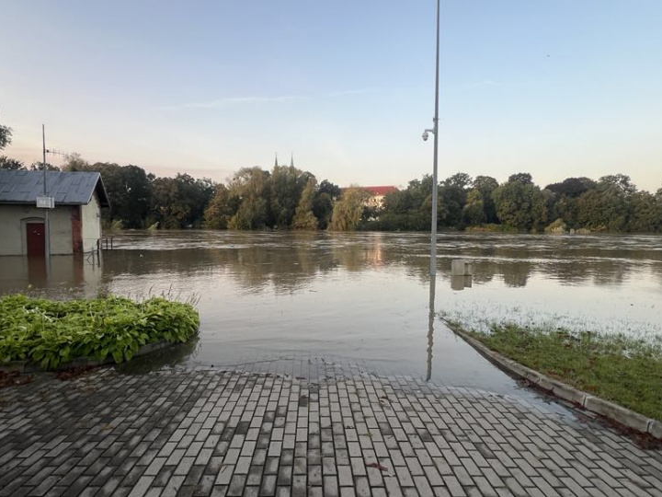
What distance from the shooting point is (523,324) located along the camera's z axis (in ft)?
28.6

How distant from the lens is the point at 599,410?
15.0ft

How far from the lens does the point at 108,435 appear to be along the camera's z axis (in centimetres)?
373

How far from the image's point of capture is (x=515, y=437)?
393 cm

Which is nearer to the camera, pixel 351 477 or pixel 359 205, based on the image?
pixel 351 477

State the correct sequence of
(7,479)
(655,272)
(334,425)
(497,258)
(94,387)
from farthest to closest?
(497,258), (655,272), (94,387), (334,425), (7,479)

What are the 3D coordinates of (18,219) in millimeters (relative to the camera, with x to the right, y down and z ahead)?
(-17031, -1581, 21965)

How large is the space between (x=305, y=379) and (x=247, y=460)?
2.03 metres

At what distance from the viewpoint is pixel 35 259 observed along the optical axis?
21.0 m

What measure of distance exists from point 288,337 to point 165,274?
10147 mm

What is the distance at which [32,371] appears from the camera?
211 inches

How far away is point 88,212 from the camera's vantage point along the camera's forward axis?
24906 millimetres

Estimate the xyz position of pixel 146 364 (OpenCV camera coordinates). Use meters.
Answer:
(-2.68, 1.67, 5.88)

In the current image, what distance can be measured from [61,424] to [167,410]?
38.3 inches

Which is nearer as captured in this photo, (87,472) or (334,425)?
(87,472)

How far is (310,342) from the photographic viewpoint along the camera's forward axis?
7290 mm

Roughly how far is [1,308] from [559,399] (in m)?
8.99

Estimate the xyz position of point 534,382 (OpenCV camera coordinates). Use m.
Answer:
(2.67, 1.76, 5.46)

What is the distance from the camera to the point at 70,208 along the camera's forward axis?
906 inches

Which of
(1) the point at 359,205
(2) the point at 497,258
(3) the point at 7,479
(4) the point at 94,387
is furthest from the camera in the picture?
(1) the point at 359,205

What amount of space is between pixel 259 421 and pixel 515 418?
8.75ft

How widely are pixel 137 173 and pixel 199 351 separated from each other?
8144 centimetres

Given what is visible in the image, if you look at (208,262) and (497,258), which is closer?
(208,262)
